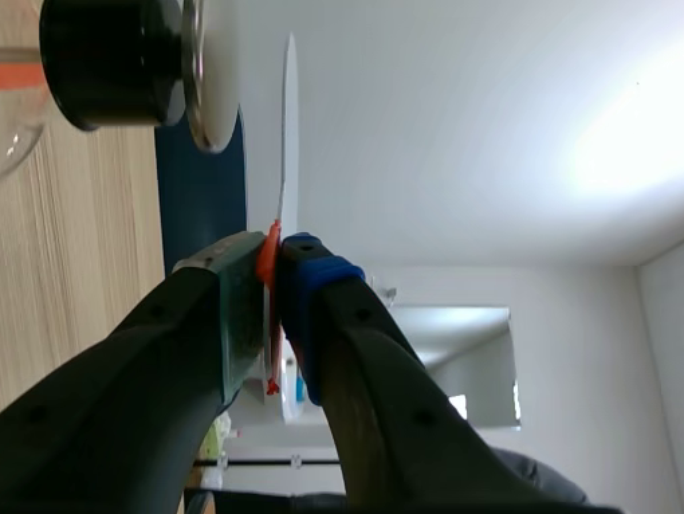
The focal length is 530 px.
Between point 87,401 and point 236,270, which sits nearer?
point 87,401

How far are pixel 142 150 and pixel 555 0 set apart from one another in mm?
1087

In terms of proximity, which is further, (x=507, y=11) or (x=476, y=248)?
(x=476, y=248)

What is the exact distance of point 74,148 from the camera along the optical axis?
14.01 inches

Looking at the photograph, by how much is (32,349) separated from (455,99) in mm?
1422

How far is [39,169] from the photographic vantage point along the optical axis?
1.027 ft

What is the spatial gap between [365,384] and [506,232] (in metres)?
2.435

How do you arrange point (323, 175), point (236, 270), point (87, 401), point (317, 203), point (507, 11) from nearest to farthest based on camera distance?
point (87, 401) → point (236, 270) → point (507, 11) → point (323, 175) → point (317, 203)

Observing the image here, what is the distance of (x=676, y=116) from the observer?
1.572 meters

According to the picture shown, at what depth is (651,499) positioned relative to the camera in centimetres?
242.1

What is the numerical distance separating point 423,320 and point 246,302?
2.740 meters

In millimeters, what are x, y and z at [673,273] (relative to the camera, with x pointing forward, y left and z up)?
(2480, -1552, -75)

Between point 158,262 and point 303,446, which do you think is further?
point 303,446

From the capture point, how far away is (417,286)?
2788mm

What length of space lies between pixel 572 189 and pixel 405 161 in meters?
0.673

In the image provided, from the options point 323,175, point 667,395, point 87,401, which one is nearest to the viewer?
point 87,401

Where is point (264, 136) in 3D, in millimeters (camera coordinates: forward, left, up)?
(1742, 259, 405)

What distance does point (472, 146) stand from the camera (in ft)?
5.770

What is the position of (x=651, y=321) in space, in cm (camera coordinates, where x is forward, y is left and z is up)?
(264.7, -153.9, -32.0)

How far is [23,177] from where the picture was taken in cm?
29.7

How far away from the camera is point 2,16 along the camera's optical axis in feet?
0.375

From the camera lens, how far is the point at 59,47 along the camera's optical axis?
11.5cm

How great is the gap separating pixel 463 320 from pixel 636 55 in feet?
5.484
